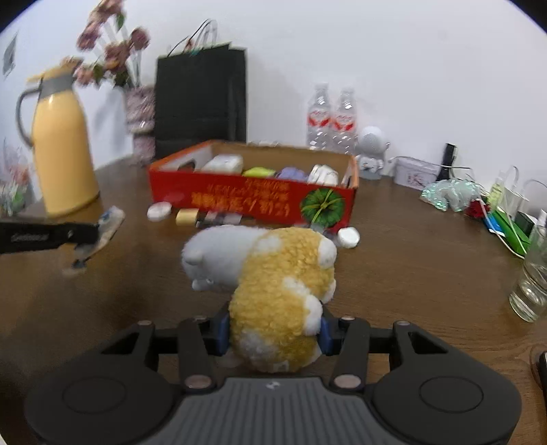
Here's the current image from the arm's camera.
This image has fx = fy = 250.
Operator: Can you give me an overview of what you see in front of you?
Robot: A soft, fluffy orange and white object is just in front of my black gripper, above a dark tabletop. Behind it is a red box with several small things inside, along with a black bag, two clear bottles and a yellow jug. There are cables and glassware on the right, and a white wall in the background.
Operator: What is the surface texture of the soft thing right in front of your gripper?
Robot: It looks fluffy and wrinkled.
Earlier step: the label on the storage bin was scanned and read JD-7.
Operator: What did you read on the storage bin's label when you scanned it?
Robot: The storage bin's label read JD-7.
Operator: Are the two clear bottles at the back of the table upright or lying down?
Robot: Standing upright
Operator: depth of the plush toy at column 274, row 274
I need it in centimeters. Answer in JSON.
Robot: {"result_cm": 12.7}
